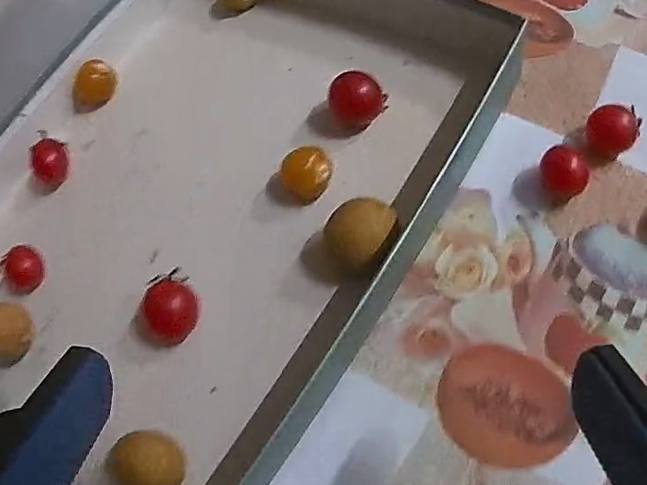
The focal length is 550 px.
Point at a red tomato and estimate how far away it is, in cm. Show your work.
Location: (172, 305)
Endpoints: (152, 282), (187, 335)
Apparent size = √((187 - 152)² + (335 - 282)²) = 64 px
True size ≈ 2.3 cm
Depth = focal length · true size / apparent size = 550 · 2.3 / 64 = 19.8 cm
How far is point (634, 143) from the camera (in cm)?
20.8
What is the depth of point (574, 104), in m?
0.223
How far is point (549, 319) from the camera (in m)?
0.185
